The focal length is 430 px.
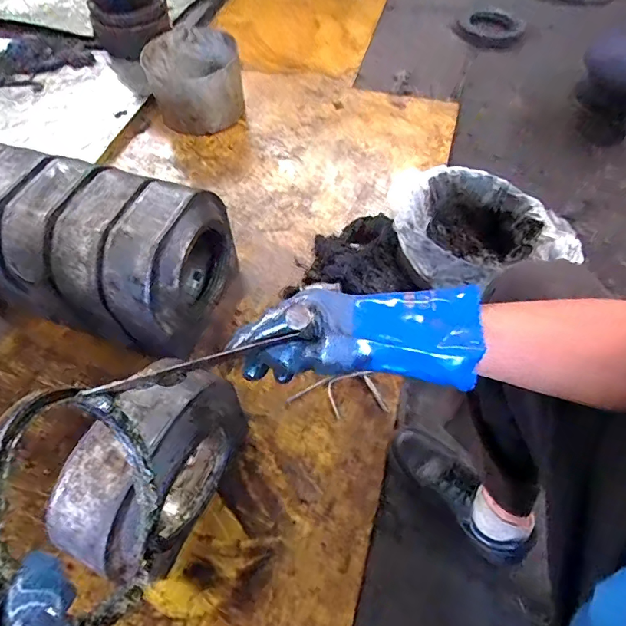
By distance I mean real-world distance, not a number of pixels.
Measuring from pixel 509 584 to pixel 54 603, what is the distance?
66.8 centimetres

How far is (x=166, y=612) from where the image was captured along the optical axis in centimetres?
68.6

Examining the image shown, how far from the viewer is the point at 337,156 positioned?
1.325m

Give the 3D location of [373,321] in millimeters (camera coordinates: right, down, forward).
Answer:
(53, 8, 374)

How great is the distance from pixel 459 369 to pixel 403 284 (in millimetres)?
641

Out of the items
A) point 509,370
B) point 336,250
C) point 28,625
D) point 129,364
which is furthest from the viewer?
point 336,250

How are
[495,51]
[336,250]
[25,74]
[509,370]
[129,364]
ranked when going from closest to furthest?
[509,370] → [129,364] → [336,250] → [25,74] → [495,51]

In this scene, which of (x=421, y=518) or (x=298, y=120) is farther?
(x=298, y=120)

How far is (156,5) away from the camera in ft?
4.701

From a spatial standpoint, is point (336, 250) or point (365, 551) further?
point (336, 250)

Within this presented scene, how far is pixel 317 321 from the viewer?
37.8 cm

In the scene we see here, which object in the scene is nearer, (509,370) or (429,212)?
(509,370)

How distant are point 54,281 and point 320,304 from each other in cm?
60.1

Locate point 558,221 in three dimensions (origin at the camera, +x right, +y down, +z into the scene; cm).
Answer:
(54.1, -20.2, 94.5)

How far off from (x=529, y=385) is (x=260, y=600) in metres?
0.575

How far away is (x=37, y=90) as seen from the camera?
1437 millimetres

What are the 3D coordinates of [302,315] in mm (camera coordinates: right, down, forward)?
(-8, 2, 327)

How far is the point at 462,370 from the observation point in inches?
14.06

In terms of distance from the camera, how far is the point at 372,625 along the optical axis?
0.672 metres

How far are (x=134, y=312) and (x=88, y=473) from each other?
309mm

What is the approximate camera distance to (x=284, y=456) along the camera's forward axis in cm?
81.6

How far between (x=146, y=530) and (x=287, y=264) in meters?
0.729

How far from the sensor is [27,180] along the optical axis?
79.6 cm
